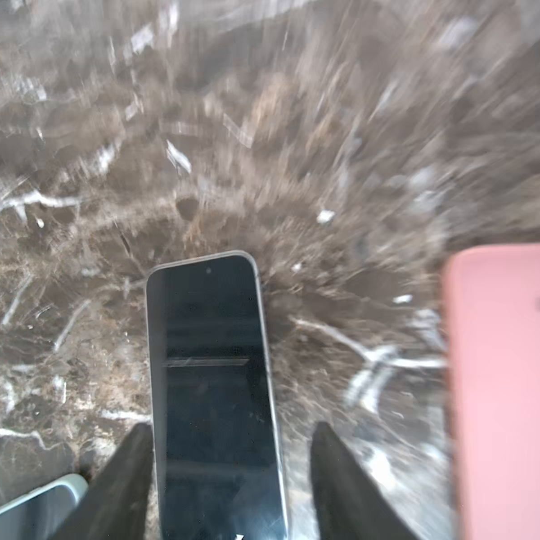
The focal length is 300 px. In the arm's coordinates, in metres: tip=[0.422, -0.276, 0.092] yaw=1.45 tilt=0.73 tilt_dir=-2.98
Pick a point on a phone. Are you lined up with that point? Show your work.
Phone: pixel (219, 473)
Where the gripper would land, going straight down: (257, 404)
Error right in the image ≈ -0.021 m
Error up in the image ≈ -0.034 m
Image right, in the arm's axes = (cos(yaw), sin(yaw)) = (cos(1.45), sin(1.45)) = (0.121, 0.993)
Image up, in the arm's axes = (-sin(yaw), cos(yaw)) = (-0.993, 0.121)
Move = error right · image right + error up · image up = -0.021 · (0.121, 0.993) + (-0.034) · (-0.993, 0.121) = (0.031, -0.025) m
Goal = tip + move = (0.422, -0.276) + (0.031, -0.025) = (0.453, -0.301) m
Distance to move = √(0.031² + (-0.025)²) = 0.040 m
Lined up (within 0.02 m)? 0.040 ≥ 0.02, so no
